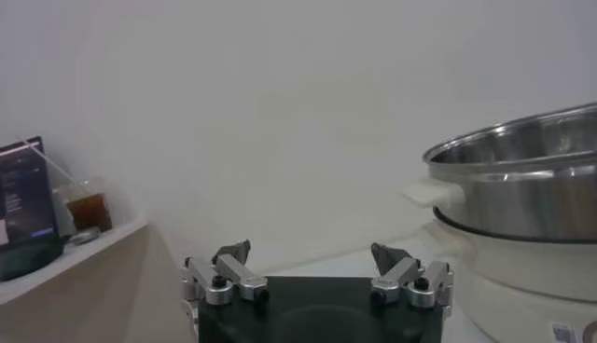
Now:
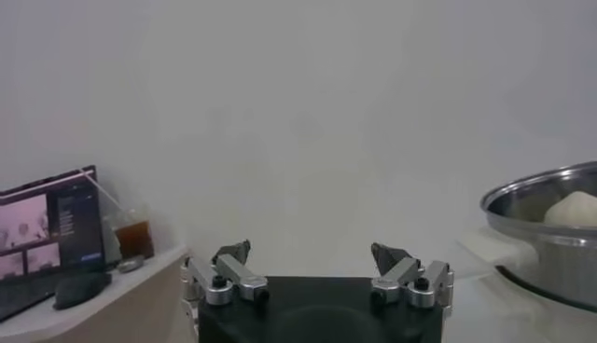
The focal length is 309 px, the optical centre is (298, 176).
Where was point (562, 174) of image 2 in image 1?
[497, 131]
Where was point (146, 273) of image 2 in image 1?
[102, 244]
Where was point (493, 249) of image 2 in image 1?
[429, 192]
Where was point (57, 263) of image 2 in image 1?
[5, 240]
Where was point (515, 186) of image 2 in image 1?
[456, 143]
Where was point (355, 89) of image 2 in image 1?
[312, 54]
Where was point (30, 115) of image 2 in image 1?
out of view
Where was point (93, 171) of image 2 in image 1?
[39, 142]
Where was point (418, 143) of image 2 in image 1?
[374, 108]
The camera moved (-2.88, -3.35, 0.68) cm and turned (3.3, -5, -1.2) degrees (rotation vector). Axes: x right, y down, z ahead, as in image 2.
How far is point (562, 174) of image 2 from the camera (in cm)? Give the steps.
In image 1: (497, 131)
Lens distortion: small
Corrected for the turn = (497, 131) rotated by (-3.3, 5, 1.2) degrees = (537, 151)
Parallax in x = 537 - 562 = -25 px
Pixels from centre = 537 - 298 = 239 px
Depth = (focal length * move right - pixels from centre * move ahead) / parallax = (309 * (-2.88) - 239 * 0.68) / (-25) = (-889.92 - 162.52) / (-25) = -1052.44 / (-25) = 42.1 cm
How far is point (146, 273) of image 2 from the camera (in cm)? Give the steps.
In image 1: (102, 244)
Lens distortion: small
Corrected for the turn = (102, 244) rotated by (-3.3, 5, 1.2) degrees = (134, 255)
Parallax in y = 255 - 273 = -18 px
Pixels from centre = 255 - 176 = 79 px
Depth = (focal length * move down - pixels from centre * move ahead) / parallax = (309 * (-3.35) - 79 * 0.68) / (-18) = (-1035.15 - 53.72) / (-18) = -1088.87 / (-18) = 60.5 cm
